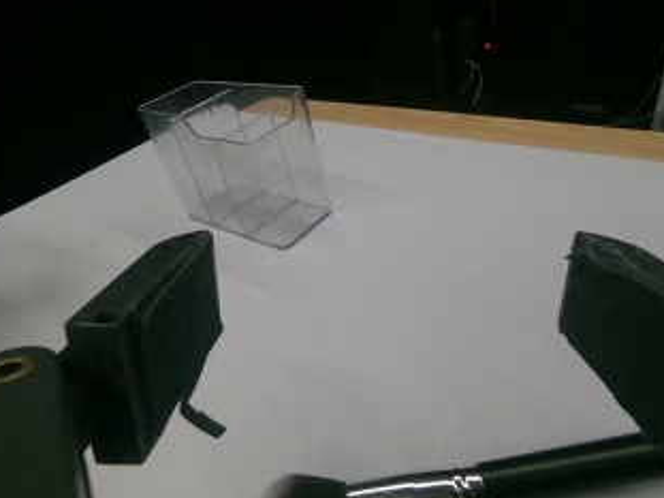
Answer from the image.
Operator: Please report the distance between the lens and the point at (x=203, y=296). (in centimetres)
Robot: Roughly 9.0 cm.
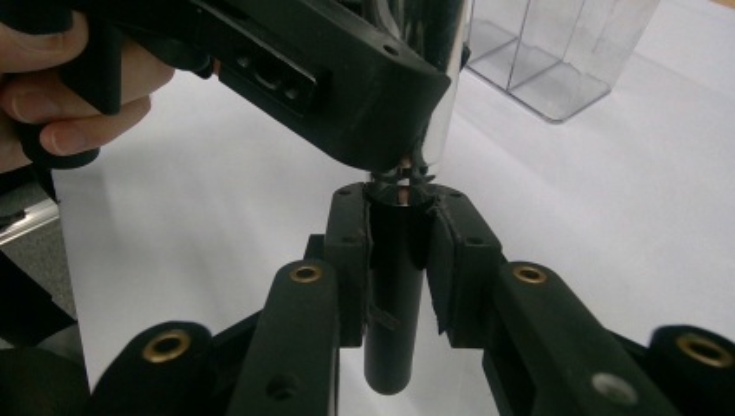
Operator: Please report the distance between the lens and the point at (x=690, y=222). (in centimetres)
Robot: Roughly 19.2 cm.
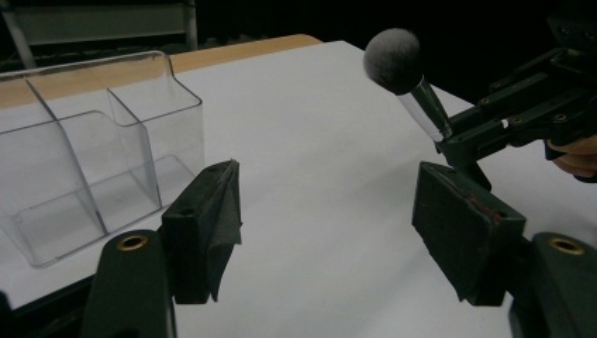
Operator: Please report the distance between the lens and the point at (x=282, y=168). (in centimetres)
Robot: Roughly 30.8 cm.
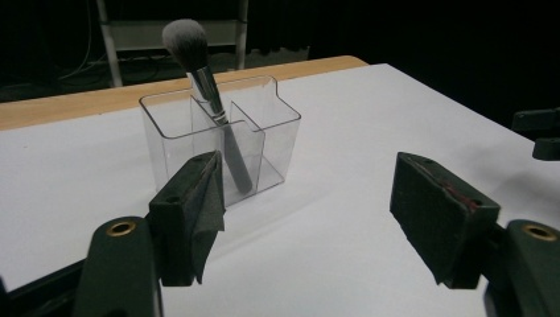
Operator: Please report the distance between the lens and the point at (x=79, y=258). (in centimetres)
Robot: Roughly 22.2 cm.
